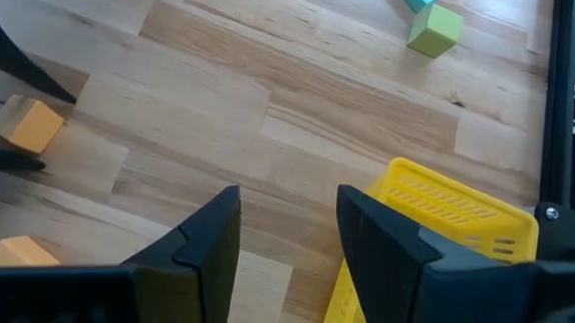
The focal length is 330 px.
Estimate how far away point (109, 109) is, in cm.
24.9
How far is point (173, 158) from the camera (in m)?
0.250
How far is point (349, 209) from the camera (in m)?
0.091
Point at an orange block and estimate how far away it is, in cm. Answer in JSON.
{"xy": [27, 122], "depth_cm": 21.2}
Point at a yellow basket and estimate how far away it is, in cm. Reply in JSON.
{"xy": [467, 216], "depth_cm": 24.5}
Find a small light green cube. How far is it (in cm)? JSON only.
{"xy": [435, 32], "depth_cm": 28.0}
